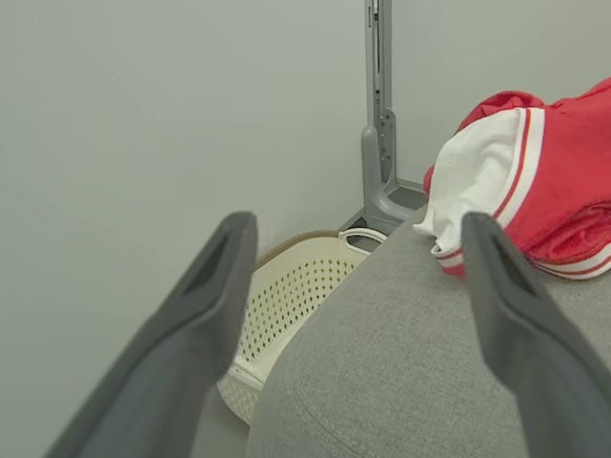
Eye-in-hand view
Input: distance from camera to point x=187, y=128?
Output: 61.4 cm
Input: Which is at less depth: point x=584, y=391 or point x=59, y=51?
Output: point x=584, y=391
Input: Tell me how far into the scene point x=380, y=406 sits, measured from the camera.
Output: 30.5 cm
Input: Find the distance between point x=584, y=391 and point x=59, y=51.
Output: 51.8 cm
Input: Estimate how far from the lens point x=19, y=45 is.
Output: 44.6 cm
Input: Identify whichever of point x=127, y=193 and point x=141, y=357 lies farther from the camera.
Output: point x=127, y=193
